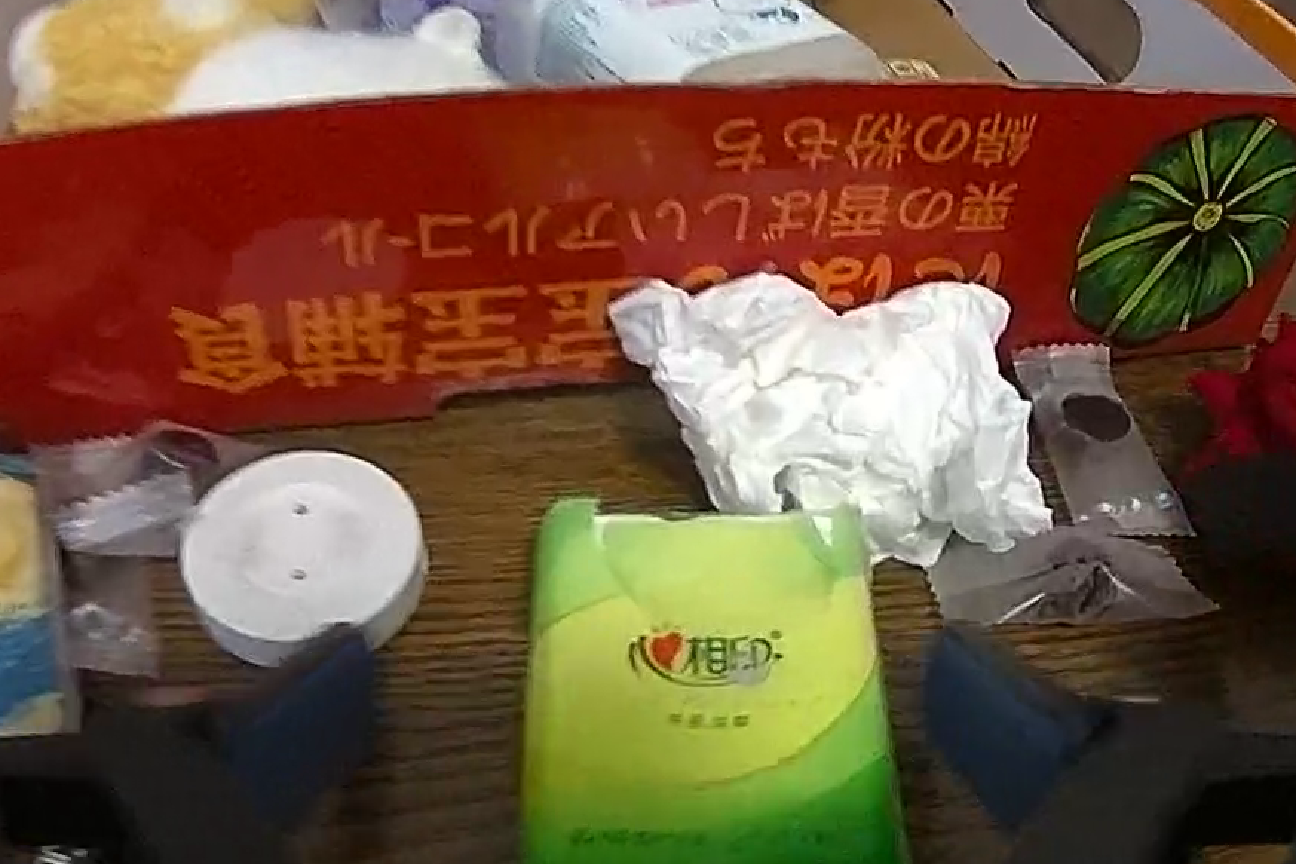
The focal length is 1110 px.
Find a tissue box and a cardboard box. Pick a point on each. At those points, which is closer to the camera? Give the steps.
Tissue box: pixel (704, 783), depth ≈ 13.6 cm
Cardboard box: pixel (349, 260), depth ≈ 18.0 cm
Comparison: 13.6 < 18.0
Closer: tissue box
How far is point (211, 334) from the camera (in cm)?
18.5
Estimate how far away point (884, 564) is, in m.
0.19
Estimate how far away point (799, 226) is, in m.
0.19
